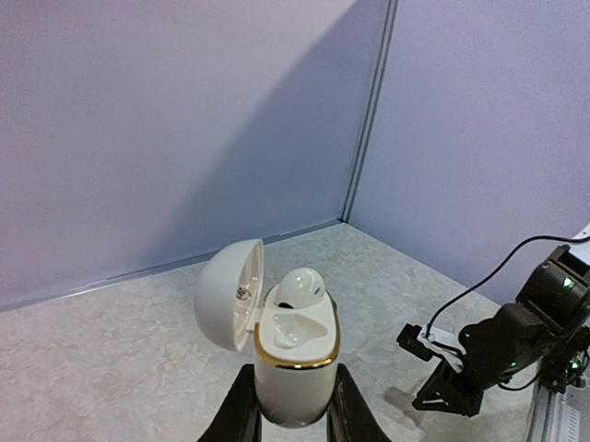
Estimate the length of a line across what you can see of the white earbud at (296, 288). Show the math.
Physical size ≈ 1.3 cm
Edges: (278, 288), (324, 288)
Apparent size = 324 - 278 = 46 px
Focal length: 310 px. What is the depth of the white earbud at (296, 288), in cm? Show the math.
Distance = focal length * physical size / apparent size = 310 * 1.3 / 46 = 8.8 cm
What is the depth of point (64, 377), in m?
0.315
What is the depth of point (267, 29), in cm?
58.7
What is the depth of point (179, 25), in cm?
45.6
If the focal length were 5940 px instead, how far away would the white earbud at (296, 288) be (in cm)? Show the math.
Distance = focal length * physical size / apparent size = 5940 * 1.3 / 46 = 167.9 cm
